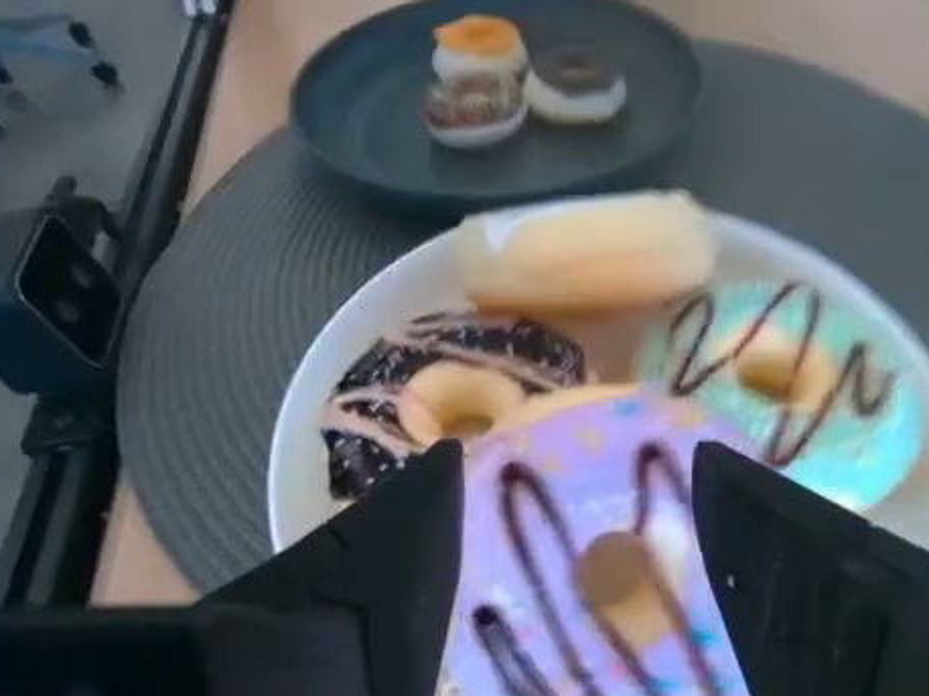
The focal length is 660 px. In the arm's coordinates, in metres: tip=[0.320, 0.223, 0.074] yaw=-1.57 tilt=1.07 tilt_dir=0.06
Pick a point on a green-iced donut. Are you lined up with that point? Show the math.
Green-iced donut: at (785, 376)
Spot straight below the gripper: (602, 647)
Error right in the image ≈ 0.060 m
Error up in the image ≈ 0.067 m
Image right, in the arm's axes = (cos(yaw), sin(yaw)) = (cos(-1.57), sin(-1.57)) = (0.001, -1.000)
Image up, in the arm's axes = (-sin(yaw), cos(yaw)) = (1.000, 0.001)
Move = error right × image right + error up × image up = 0.060 × (0.001, -1.000) + 0.067 × (1.000, 0.001) = (0.067, -0.060) m
New position = tip + move = (0.320, 0.223) + (0.067, -0.060) = (0.387, 0.163) m
Distance to move = √(0.067² + (-0.060)²) = 0.090 m
Lined up (within 0.02 m)? 0.090 ≥ 0.02, so no
